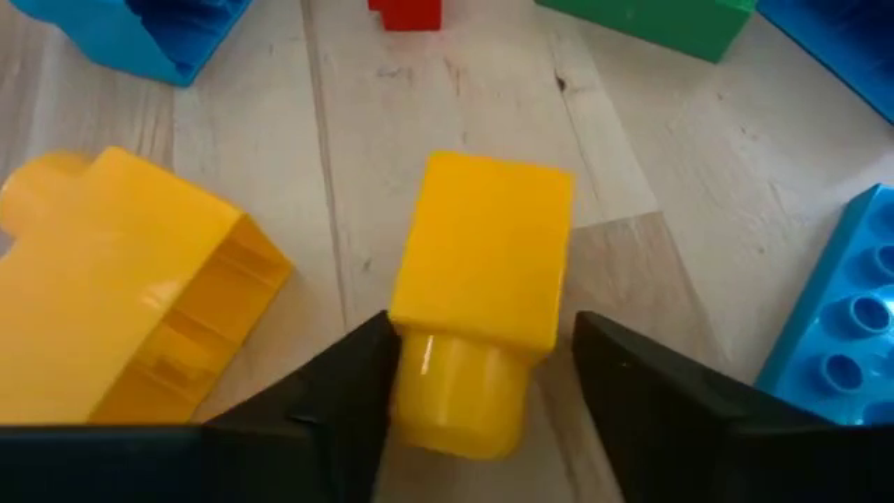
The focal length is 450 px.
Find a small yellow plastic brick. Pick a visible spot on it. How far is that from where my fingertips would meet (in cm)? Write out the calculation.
Where the fingertips would meet: pixel (491, 334), depth: about 11.0 cm
Small yellow plastic brick: pixel (478, 299), depth: about 8.6 cm
Ahead = object depth - fingertip depth = 8.6 - 11.0 = -2.4 cm
Right of the fingertips: about -0.5 cm
Down from the fingertips: about -1.1 cm
Total distance = sqrt(ahead^2 + right^2 + down^2) = sqrt((-2.4)^2 + (-0.5)^2 + (-1.1)^2) = 2.7 cm
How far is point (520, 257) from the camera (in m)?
0.09
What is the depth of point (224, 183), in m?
0.13
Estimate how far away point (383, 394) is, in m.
0.09
